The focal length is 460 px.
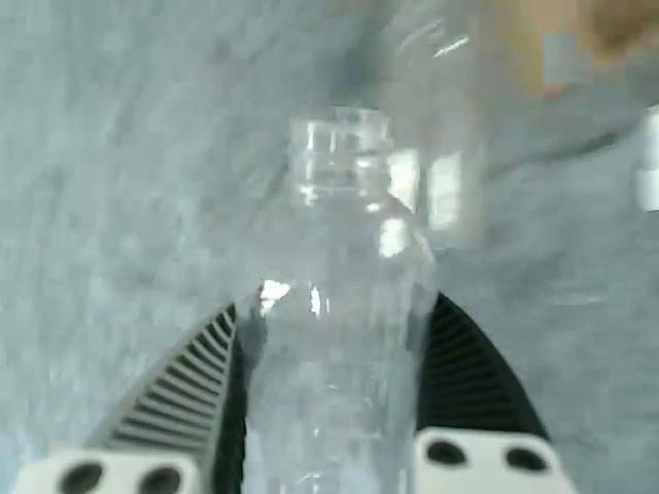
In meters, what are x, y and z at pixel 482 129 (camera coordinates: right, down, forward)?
(0.060, -0.048, 0.183)

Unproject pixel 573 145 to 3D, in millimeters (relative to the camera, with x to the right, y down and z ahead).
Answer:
(95, -41, 180)

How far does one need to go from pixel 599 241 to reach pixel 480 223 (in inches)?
1.86

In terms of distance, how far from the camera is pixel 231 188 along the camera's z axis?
0.656ft

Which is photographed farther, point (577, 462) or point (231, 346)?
point (577, 462)

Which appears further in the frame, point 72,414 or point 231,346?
point 72,414

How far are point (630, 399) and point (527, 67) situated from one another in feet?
0.47

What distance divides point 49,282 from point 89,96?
0.09 m

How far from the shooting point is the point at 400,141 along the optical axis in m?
0.19

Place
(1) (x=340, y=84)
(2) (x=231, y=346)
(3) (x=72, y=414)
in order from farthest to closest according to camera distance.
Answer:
(3) (x=72, y=414) > (1) (x=340, y=84) > (2) (x=231, y=346)

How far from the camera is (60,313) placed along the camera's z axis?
22.3 cm

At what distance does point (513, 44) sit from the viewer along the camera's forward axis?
175 millimetres

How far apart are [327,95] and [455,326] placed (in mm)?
109

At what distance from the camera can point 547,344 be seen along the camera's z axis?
19.7 cm

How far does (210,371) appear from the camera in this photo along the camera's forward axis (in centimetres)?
10.9

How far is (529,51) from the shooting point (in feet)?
0.57

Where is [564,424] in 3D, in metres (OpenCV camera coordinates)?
(0.103, 0.075, 0.203)

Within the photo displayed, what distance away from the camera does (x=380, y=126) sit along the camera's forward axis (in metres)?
0.19

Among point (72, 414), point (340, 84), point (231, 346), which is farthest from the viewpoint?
point (72, 414)

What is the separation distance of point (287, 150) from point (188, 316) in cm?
8.9

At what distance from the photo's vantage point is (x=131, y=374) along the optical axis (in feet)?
0.73
